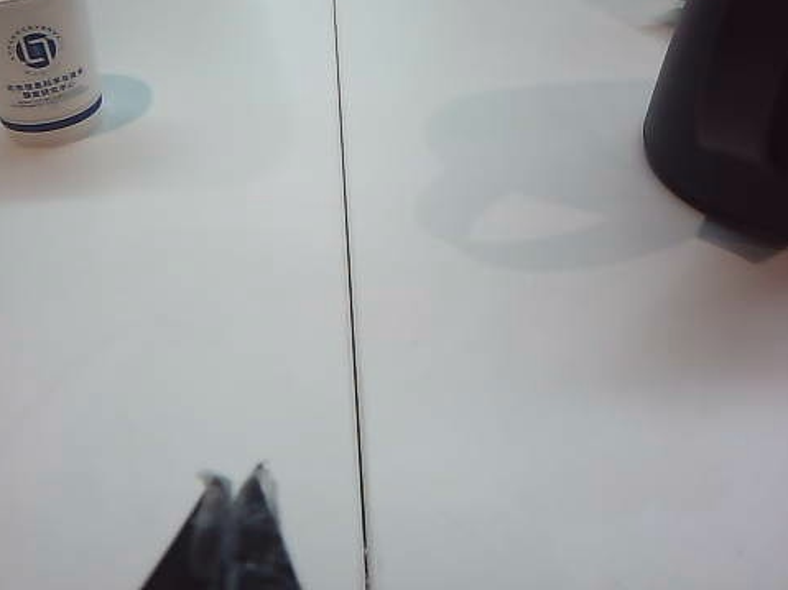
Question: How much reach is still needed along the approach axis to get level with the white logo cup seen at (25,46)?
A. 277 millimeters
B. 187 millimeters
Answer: A.

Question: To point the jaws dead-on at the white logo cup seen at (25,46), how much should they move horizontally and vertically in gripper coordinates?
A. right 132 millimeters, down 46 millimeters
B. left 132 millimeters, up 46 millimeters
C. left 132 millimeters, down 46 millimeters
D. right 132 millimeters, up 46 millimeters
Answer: C.

